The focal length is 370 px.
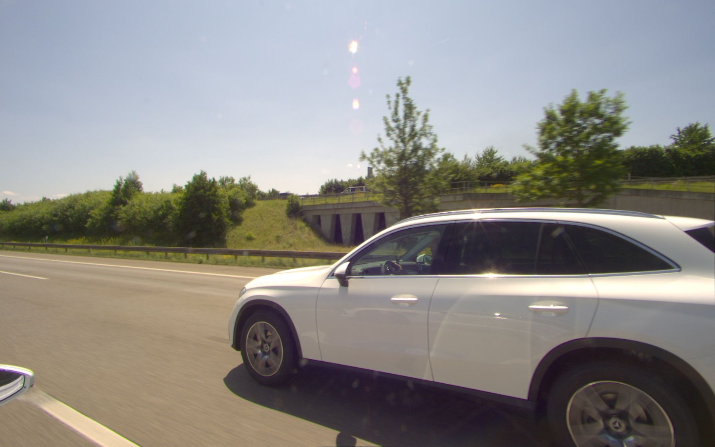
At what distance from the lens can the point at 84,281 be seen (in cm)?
1194

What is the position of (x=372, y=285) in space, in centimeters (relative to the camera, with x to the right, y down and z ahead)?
(12, 45, 310)

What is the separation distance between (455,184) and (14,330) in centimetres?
3414

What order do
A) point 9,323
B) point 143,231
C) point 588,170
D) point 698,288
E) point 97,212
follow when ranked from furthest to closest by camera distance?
point 97,212 → point 143,231 → point 588,170 → point 9,323 → point 698,288

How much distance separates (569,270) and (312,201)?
48.3 meters

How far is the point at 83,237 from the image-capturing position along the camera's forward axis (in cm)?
4888

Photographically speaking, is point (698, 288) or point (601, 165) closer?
point (698, 288)

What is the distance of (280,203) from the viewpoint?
5027 cm

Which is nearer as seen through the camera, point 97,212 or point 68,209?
point 97,212

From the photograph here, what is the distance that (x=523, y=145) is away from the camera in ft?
59.7

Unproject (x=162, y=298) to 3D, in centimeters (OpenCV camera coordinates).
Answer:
(-470, 157, 877)

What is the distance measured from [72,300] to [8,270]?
1080 centimetres

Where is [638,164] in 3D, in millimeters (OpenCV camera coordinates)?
(35279, -7975, 45988)

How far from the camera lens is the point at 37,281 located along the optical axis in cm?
1179

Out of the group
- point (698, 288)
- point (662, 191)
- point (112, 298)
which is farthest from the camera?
point (662, 191)

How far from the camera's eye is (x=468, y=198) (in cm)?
3158

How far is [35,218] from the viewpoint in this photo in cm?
5542

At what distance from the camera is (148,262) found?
20191mm

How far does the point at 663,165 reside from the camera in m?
44.0

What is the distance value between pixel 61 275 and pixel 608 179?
73.0ft

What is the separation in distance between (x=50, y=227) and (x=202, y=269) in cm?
5160

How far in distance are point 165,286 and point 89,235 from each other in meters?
49.6

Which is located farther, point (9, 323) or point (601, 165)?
point (601, 165)
